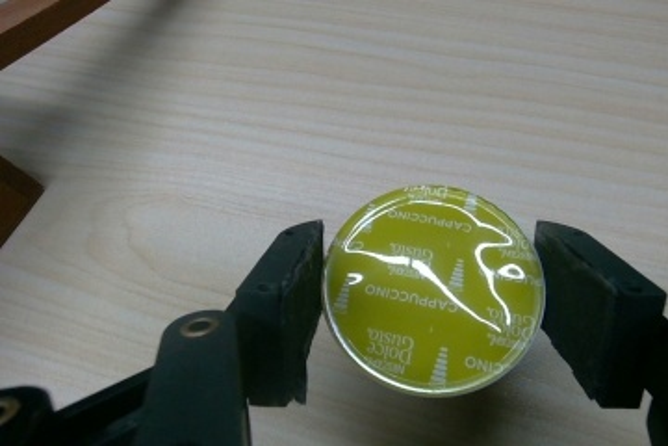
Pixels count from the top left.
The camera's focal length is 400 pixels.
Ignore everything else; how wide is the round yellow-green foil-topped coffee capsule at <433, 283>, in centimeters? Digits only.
4.5
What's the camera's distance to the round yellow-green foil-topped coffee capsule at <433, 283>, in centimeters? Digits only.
8.1
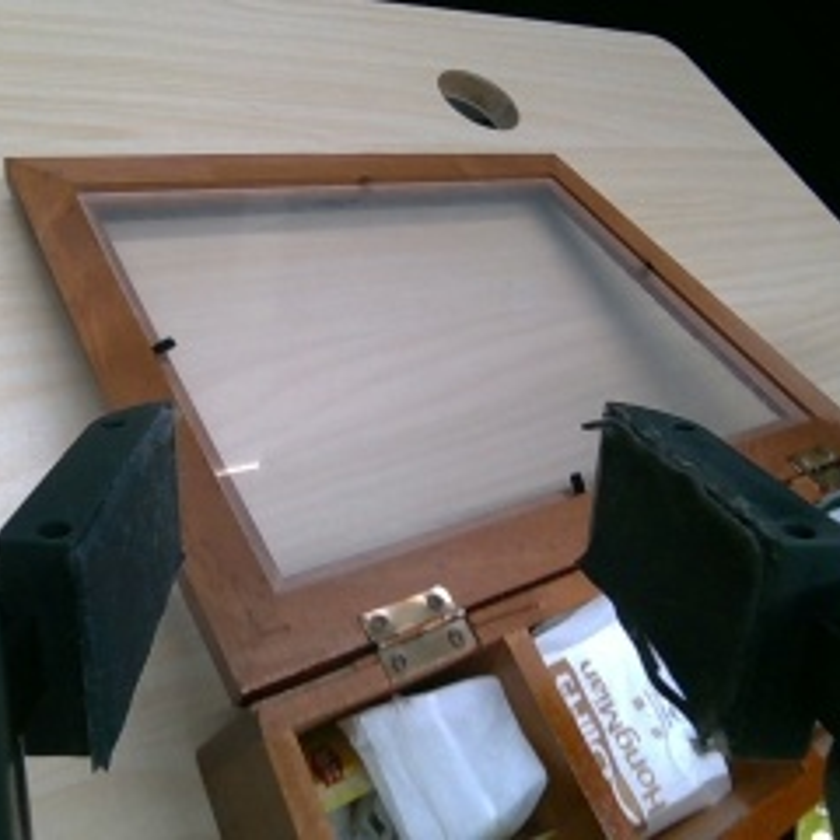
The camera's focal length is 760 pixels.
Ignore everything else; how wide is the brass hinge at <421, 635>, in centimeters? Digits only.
1.5
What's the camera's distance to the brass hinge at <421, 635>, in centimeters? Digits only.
16.8
